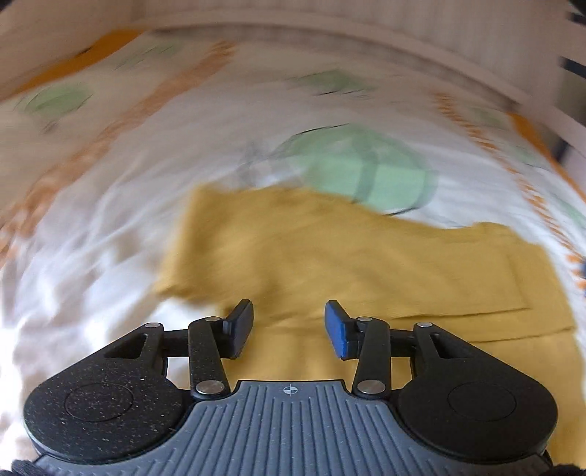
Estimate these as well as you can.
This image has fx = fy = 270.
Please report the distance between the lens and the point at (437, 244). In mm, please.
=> 255 millimetres or so.
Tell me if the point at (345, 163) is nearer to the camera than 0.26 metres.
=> Nope
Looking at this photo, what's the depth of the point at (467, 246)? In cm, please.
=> Looks like 26.1 centimetres.
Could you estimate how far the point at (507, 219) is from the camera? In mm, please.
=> Roughly 325 millimetres from the viewpoint.
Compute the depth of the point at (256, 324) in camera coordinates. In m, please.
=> 0.178 metres.
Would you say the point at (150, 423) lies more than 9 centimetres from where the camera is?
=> Nope
